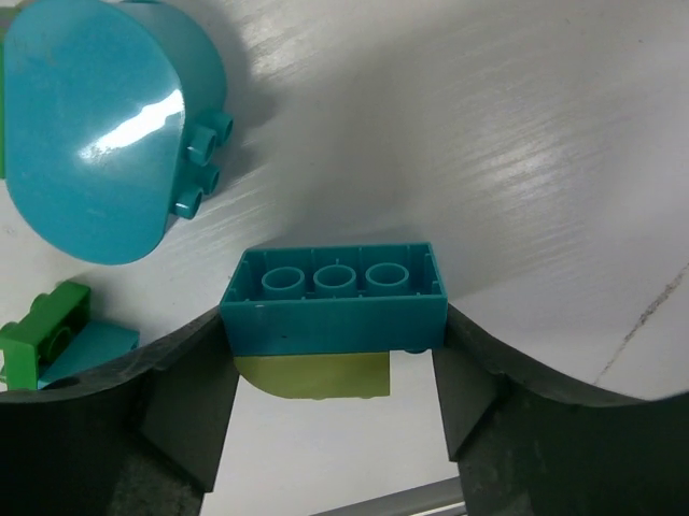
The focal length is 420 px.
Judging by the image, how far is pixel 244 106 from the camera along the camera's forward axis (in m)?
0.121

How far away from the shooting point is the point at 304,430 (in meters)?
0.192

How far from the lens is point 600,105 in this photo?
0.119 meters

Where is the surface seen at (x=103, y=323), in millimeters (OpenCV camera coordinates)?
(-96, 26, 161)

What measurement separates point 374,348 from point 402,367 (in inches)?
2.10

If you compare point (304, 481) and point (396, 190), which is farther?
point (304, 481)

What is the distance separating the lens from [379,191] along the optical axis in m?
0.133

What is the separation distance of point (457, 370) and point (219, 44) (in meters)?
0.107

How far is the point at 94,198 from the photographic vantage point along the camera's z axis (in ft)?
0.334

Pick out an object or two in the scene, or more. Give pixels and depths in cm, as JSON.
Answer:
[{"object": "cyan brick", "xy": [333, 306], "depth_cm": 11.6}]

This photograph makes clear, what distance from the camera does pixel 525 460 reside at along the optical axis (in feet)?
0.214

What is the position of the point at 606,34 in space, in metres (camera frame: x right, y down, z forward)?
(0.066, -0.058, 0.110)

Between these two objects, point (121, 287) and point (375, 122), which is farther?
point (121, 287)

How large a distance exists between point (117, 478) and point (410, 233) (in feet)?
0.334

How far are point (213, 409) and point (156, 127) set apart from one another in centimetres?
7.2

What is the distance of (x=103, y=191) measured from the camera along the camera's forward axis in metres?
0.101

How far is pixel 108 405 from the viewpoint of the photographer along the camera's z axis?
2.55 inches

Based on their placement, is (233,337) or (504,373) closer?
(504,373)
